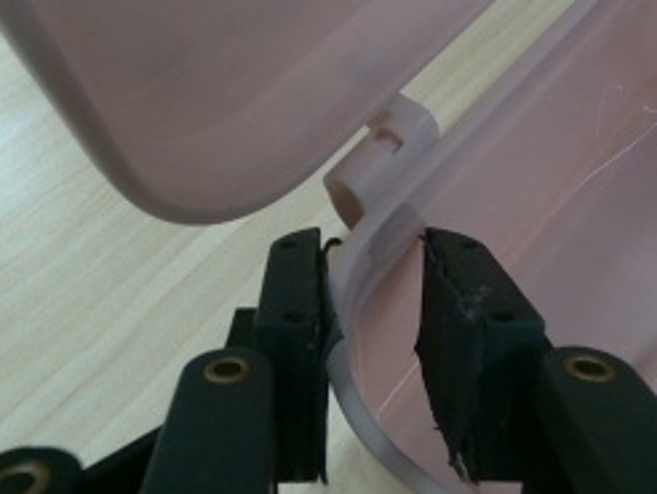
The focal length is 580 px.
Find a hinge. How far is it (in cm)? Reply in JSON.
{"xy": [377, 156], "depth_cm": 7.6}
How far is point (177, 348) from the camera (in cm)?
21.3
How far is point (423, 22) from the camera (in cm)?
8.1
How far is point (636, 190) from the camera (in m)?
0.23
